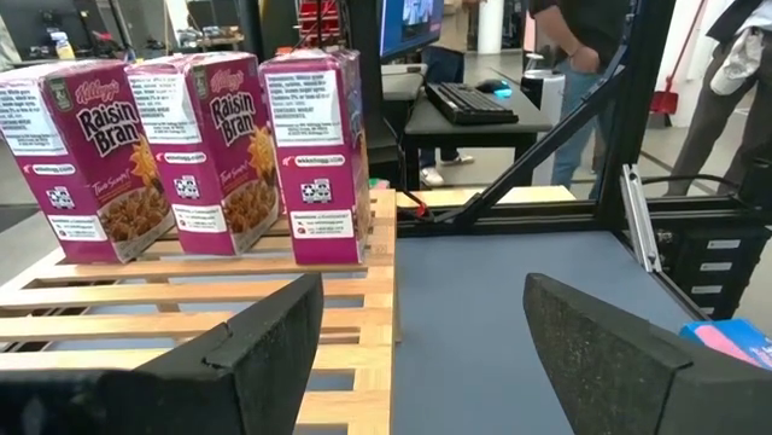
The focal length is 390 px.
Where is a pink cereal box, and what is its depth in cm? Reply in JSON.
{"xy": [74, 134], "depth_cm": 22.5}
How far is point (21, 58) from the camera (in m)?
3.378
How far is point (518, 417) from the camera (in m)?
0.331
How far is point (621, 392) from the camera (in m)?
0.068
